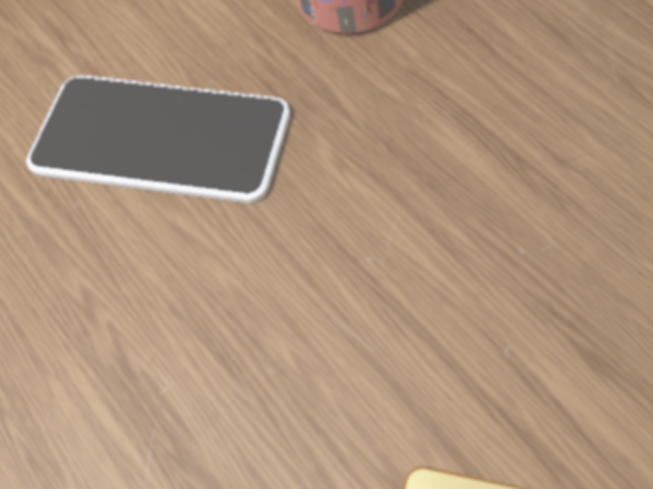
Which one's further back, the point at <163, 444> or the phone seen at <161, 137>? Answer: phone seen at <161, 137>
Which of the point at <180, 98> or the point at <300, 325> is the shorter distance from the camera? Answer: point at <300, 325>
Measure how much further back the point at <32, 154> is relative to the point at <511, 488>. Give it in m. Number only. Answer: 0.124
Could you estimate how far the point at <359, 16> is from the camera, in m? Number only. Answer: 0.501
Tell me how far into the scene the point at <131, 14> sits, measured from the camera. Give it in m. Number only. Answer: 0.553
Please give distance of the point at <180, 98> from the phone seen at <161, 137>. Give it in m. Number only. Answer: 0.029
